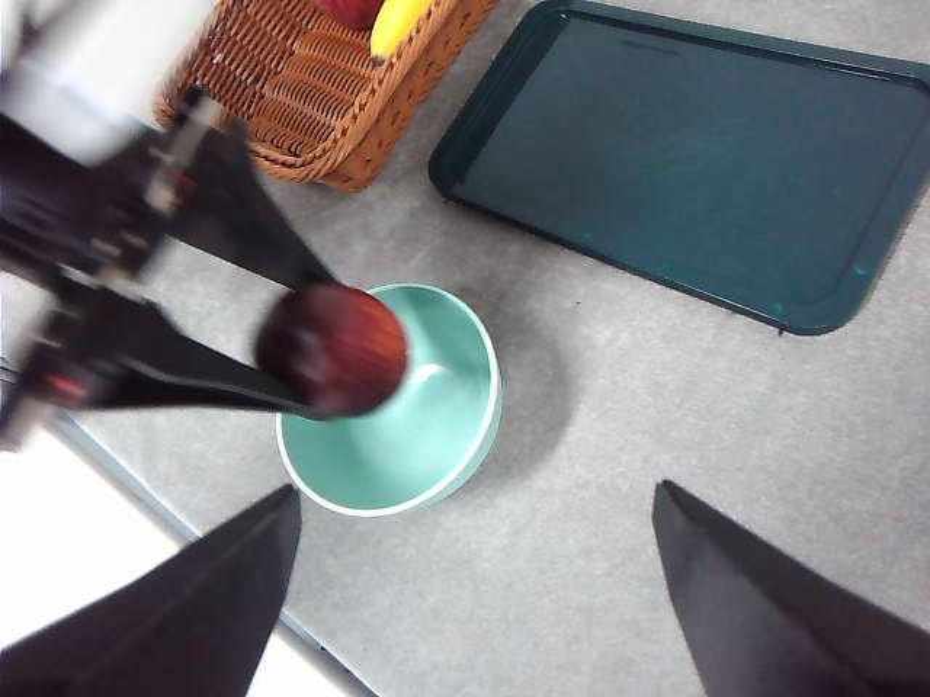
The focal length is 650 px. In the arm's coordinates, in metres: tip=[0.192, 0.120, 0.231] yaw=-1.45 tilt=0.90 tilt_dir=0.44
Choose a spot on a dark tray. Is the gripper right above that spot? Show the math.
Dark tray: pixel (744, 170)
Where the gripper would land: (645, 609)
Offset right in the image ≈ 0.079 m
Offset up in the image ≈ 0.218 m
Image right, in the arm's axes = (cos(yaw), sin(yaw)) = (cos(-1.45), sin(-1.45)) = (0.121, -0.993)
Image up, in the arm's axes = (-sin(yaw), cos(yaw)) = (0.993, 0.121)
Move = offset right × image right + offset up × image up = 0.079 × (0.121, -0.993) + 0.218 × (0.993, 0.121) = (0.226, -0.052) m
New position = tip + move = (0.192, 0.120) + (0.226, -0.052) = (0.418, 0.068) m
Length of the move = √(0.226² + (-0.052)²) = 0.232 m
Lined up (within 0.02 m)? 0.232 ≥ 0.02, so no
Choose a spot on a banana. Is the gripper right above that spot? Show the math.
Banana: pixel (385, 39)
Where the gripper would land: (645, 609)
Offset right in the image ≈ -0.118 m
Offset up in the image ≈ 0.341 m
Image right, in the arm's axes = (cos(yaw), sin(yaw)) = (cos(-1.45), sin(-1.45)) = (0.121, -0.993)
Image up, in the arm's axes = (-sin(yaw), cos(yaw)) = (0.993, 0.121)
Move = offset right × image right + offset up × image up = -0.118 × (0.121, -0.993) + 0.341 × (0.993, 0.121) = (0.324, 0.158) m
New position = tip + move = (0.192, 0.120) + (0.324, 0.158) = (0.516, 0.278) m
Length of the move = √(0.324² + 0.158²) = 0.360 m
Lined up (within 0.02 m)? 0.360 ≥ 0.02, so no
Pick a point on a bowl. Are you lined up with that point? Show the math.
Bowl: pixel (398, 458)
Where the gripper would land: (645, 609)
Offset right in the image ≈ -0.123 m
Offset up in the image ≈ 0.079 m
Image right, in the arm's axes = (cos(yaw), sin(yaw)) = (cos(-1.45), sin(-1.45)) = (0.121, -0.993)
Image up, in the arm's axes = (-sin(yaw), cos(yaw)) = (0.993, 0.121)
Move = offset right × image right + offset up × image up = -0.123 × (0.121, -0.993) + 0.079 × (0.993, 0.121) = (0.064, 0.132) m
New position = tip + move = (0.192, 0.120) + (0.064, 0.132) = (0.256, 0.252) m
Length of the move = √(0.064² + 0.132²) = 0.147 m
Lined up (within 0.02 m)? 0.147 ≥ 0.02, so no
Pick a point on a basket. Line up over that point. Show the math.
Basket: pixel (324, 112)
Where the gripper would land: (645, 609)
Offset right in the image ≈ -0.190 m
Offset up in the image ≈ 0.343 m
Image right, in the arm's axes = (cos(yaw), sin(yaw)) = (cos(-1.45), sin(-1.45)) = (0.121, -0.993)
Image up, in the arm's axes = (-sin(yaw), cos(yaw)) = (0.993, 0.121)
Move = offset right × image right + offset up × image up = -0.190 × (0.121, -0.993) + 0.343 × (0.993, 0.121) = (0.318, 0.230) m
New position = tip + move = (0.192, 0.120) + (0.318, 0.230) = (0.510, 0.350) m
Length of the move = √(0.318² + 0.230²) = 0.392 m
Lined up before moving (within 0.02 m)? 0.392 ≥ 0.02, so no
